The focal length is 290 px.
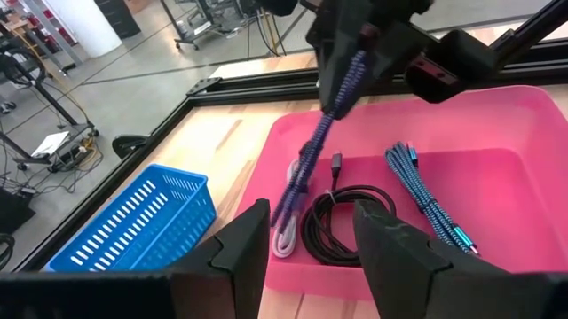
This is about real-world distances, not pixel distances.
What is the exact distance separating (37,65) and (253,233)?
3.534 metres

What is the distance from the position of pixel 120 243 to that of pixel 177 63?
12.302 ft

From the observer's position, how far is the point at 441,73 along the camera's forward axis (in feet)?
0.758

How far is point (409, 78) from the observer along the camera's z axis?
25.0 centimetres

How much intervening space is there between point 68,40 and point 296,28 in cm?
432.6

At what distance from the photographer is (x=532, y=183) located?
0.821 feet

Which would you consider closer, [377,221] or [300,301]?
[377,221]

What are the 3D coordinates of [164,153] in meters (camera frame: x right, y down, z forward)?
(-0.211, -0.015, 0.496)

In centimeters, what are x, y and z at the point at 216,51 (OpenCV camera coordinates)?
(-86.4, -136.3, 352.1)

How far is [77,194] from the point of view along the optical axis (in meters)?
2.136

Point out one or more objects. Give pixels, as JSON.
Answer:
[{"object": "teal braided cable", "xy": [426, 195]}, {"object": "purple braided cable", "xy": [311, 156]}, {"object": "black coiled cable", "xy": [345, 222]}]

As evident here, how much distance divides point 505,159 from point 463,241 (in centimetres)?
11.6

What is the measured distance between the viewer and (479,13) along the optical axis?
2.278 m

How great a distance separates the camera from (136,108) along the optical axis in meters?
3.000

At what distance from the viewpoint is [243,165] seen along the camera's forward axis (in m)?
0.407

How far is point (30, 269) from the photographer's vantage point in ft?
1.189

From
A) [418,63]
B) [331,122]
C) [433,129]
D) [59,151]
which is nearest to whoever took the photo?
[331,122]

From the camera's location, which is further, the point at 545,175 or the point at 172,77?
the point at 172,77
